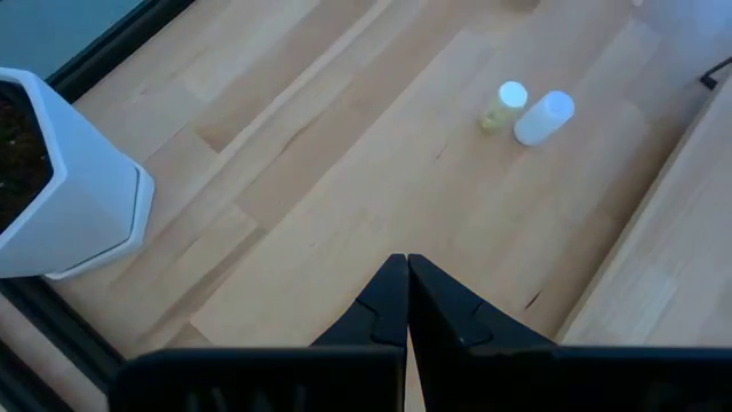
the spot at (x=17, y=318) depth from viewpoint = 330 mm
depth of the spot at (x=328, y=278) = 362 mm
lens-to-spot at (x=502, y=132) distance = 403 mm
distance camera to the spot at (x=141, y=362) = 34 mm
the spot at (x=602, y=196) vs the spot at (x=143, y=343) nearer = The spot at (x=143, y=343)
